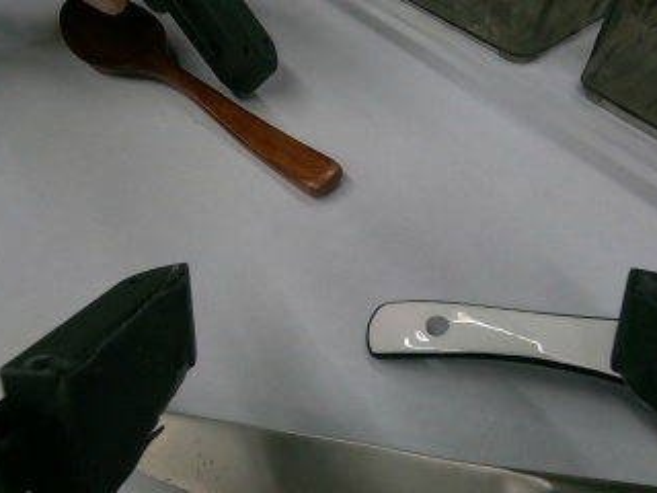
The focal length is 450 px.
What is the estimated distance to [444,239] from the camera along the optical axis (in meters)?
0.145

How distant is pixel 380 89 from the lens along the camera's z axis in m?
0.194

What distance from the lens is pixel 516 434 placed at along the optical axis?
0.108 m

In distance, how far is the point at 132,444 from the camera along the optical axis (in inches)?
2.59

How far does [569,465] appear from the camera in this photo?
10.3 centimetres

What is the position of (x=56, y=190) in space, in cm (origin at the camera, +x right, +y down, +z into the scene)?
(-10.5, -2.2, 18.0)

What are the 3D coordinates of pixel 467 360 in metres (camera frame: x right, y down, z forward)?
(0.038, 0.031, 0.121)

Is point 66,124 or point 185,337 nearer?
point 185,337

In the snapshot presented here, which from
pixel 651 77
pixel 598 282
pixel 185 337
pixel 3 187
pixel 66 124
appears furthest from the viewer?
pixel 66 124

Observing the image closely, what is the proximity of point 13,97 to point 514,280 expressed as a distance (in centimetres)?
24.0

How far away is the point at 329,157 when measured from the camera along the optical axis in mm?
173

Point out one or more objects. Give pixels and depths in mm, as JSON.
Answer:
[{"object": "steel utensil", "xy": [333, 463], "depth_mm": 105}, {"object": "white ladle handle", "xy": [497, 335], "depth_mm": 112}]

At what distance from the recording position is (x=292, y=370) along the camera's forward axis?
125 mm

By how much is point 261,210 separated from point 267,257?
21 millimetres

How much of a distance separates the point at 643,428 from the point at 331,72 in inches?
6.98

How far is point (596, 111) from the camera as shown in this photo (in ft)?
0.564

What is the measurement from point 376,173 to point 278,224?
4.1 cm

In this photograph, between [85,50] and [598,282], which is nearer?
[598,282]
